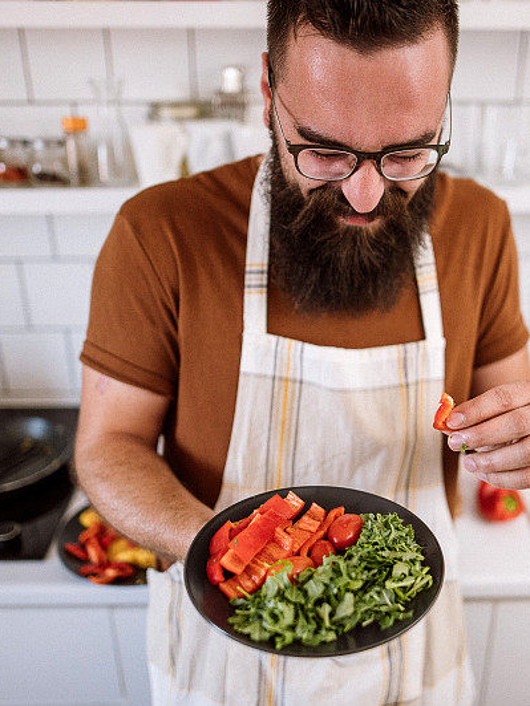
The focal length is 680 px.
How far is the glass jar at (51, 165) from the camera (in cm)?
142.5
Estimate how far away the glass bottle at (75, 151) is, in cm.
143.3
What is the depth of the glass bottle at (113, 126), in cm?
149.4
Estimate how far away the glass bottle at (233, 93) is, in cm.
145.8
